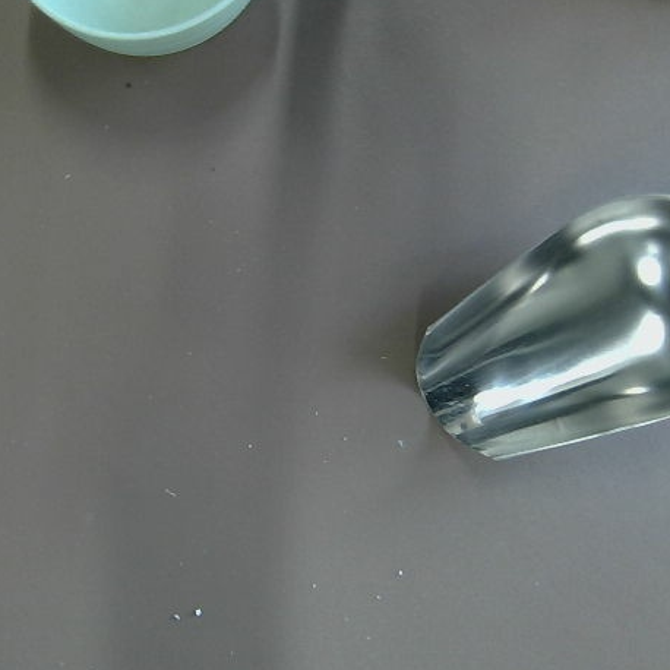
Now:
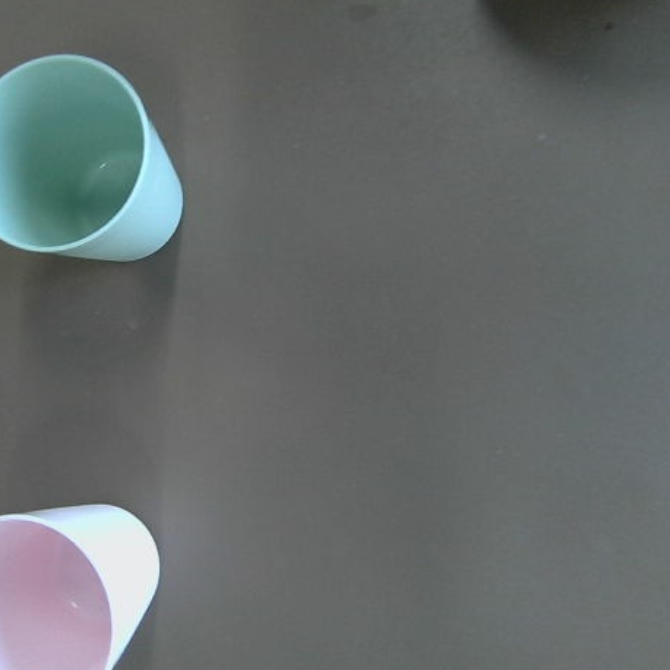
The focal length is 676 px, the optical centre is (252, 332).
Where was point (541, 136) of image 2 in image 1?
[69, 174]
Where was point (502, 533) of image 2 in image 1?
[15, 505]
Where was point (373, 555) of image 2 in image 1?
out of view
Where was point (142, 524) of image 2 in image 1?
out of view
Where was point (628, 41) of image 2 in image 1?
[141, 99]
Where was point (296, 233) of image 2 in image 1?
out of view
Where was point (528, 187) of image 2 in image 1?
[56, 217]
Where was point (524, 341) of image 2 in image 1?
[43, 345]
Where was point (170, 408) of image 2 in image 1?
out of view
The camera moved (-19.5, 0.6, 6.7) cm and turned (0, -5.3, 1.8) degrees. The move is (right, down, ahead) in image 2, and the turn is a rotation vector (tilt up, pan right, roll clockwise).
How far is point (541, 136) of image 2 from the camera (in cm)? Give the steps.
Match in image 1: (69, 174)
Lens distortion: small
Corrected for the turn = (69, 174) rotated by (0, 5.3, -1.8) degrees = (130, 182)
Disparity in x = 130 − 541 = -411 px
Pixels from centre = 130 − 252 = -122 px
Depth = (focal length × move right − pixels from centre × move ahead) / disparity = (676 × (-19.5) − (-122) × 6.7) / (-411) = (-13182 − (-817.4)) / (-411) = -12364.6 / (-411) = 30.1 cm
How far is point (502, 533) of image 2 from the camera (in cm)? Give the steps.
Match in image 1: (15, 505)
Lens distortion: small
Corrected for the turn = (15, 505) rotated by (0, 5.3, -1.8) degrees = (89, 507)
Disparity in x = 89 − 502 = -413 px
Pixels from centre = 89 − 252 = -163 px
Depth = (focal length × move right − pixels from centre × move ahead) / disparity = (676 × (-19.5) − (-163) × 6.7) / (-413) = (-13182 − (-1092.1)) / (-413) = -12089.9 / (-413) = 29.3 cm
